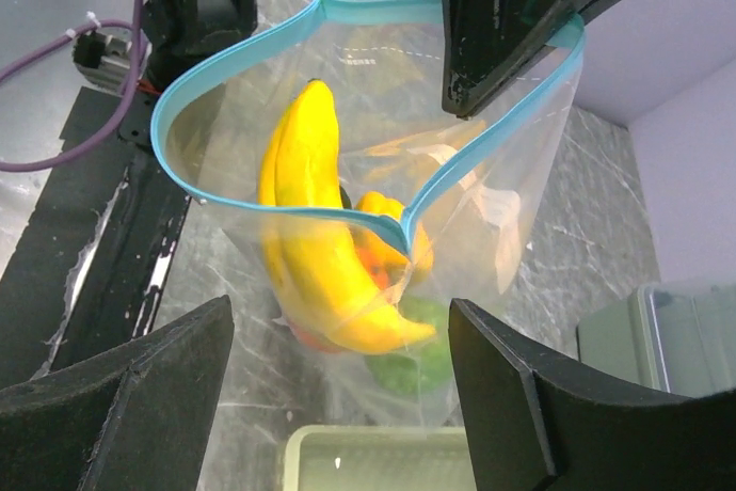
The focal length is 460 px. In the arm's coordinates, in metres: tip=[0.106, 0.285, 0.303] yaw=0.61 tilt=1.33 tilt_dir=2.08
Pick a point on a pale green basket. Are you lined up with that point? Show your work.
Pale green basket: at (354, 469)
Where the gripper would land if lowered straight down: (212, 410)
Gap right in the picture: about 0.134 m
Gap up in the picture: about -0.045 m
Picture right, in the arm's axes = (cos(yaw), sin(yaw)) = (cos(0.61), sin(0.61)) = (0.820, 0.573)
Picture up, in the arm's axes = (-sin(yaw), cos(yaw)) = (-0.573, 0.820)
Move = gap right * picture right + gap up * picture up = 0.134 * (0.820, 0.573) + (-0.045) * (-0.573, 0.820) = (0.136, 0.040) m
Target = tip + move = (0.106, 0.285) + (0.136, 0.040) = (0.242, 0.325) m
Length of the move = sqrt(0.136^2 + 0.040^2) = 0.142 m
Lined up (within 0.02 m)? 0.142 >= 0.02, so no
